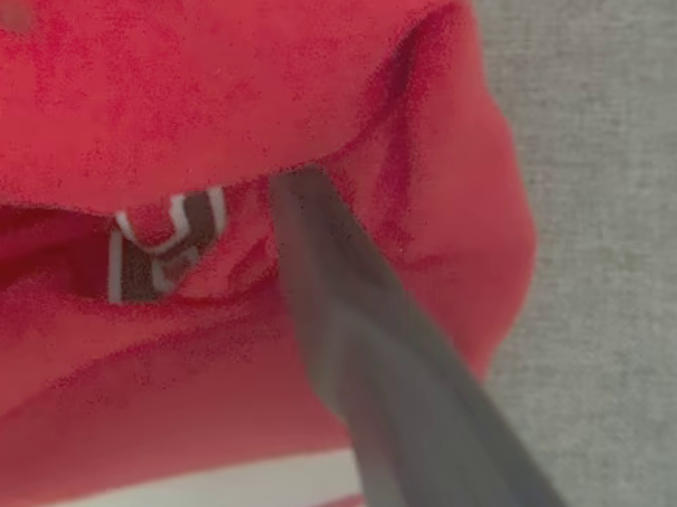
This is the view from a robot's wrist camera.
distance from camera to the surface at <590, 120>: 5.9 in.
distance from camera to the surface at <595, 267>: 6.0 in.
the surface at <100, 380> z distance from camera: 4.4 in.
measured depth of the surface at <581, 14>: 5.7 in.
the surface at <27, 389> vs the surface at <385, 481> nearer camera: The surface at <385, 481>.
